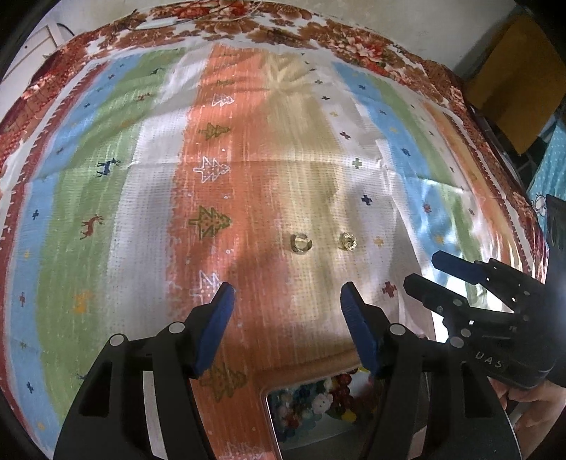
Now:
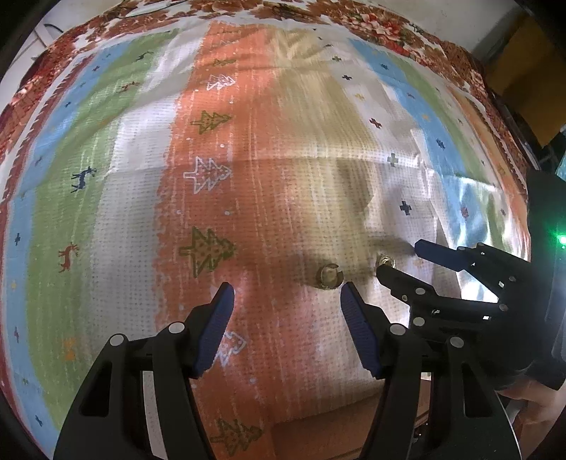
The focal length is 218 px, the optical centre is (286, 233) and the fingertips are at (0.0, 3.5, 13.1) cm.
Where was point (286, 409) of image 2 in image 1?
[266, 355]
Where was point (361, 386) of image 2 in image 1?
[332, 339]
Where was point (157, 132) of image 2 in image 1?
[172, 136]
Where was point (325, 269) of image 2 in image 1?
[298, 239]
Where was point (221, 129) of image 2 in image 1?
[223, 137]
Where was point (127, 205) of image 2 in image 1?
[148, 188]
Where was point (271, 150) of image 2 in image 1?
[260, 154]
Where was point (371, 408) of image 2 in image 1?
[346, 365]
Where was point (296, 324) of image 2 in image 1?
[275, 277]
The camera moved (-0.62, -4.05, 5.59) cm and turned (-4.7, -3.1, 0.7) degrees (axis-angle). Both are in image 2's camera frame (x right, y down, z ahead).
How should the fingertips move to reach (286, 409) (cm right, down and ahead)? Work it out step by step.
Same point in image 1: (266, 355)
Lens distortion: too large to triangulate
Depth by eye ~ 12.6 cm
Right of the camera ~ -0.1 cm
Down from the camera ~ 13.4 cm
Offset = (right, down, depth) - fingertips = (-0.1, 13.4, 12.6) - (0.0, 3.5, 13.1) = (-0.1, 9.9, -0.5) cm
Between the fingers? no
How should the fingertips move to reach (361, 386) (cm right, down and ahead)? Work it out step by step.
Same point in image 1: (332, 339)
Lens distortion: too large to triangulate
Depth by eye ~ 14.0 cm
Right of the camera ~ 6.2 cm
Down from the camera ~ 12.6 cm
Offset = (right, down, depth) - fingertips = (6.2, 12.6, 14.0) - (0.0, 3.5, 13.1) = (6.2, 9.1, 0.9) cm
Between the fingers? no
